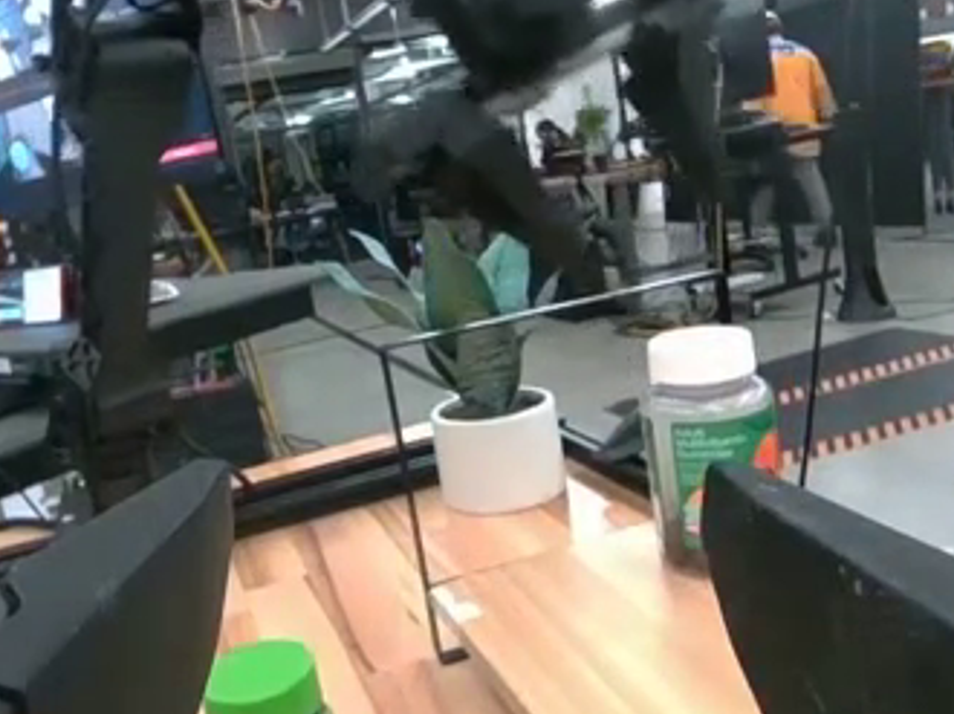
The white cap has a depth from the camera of 17.6 in.
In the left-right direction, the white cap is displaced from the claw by 5.3 in right.
